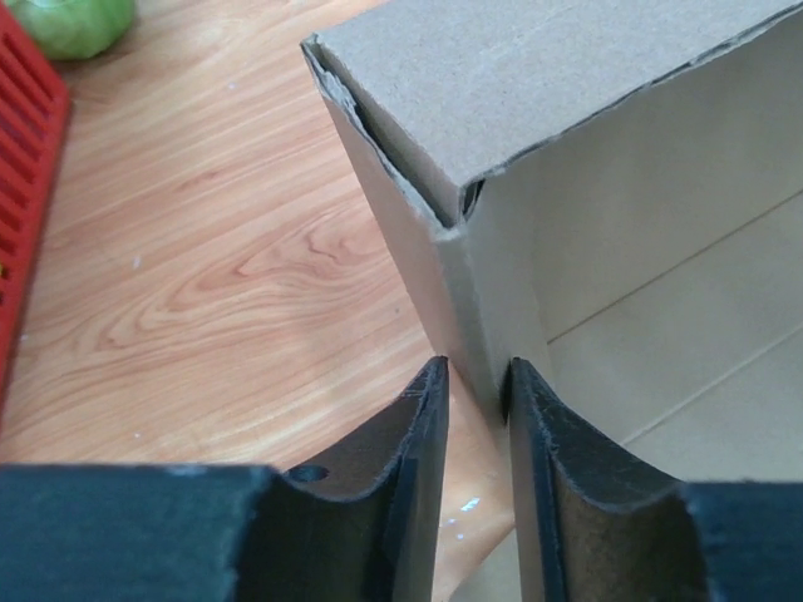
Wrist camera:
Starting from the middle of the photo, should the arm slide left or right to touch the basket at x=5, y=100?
Left
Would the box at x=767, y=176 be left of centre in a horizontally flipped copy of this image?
Yes
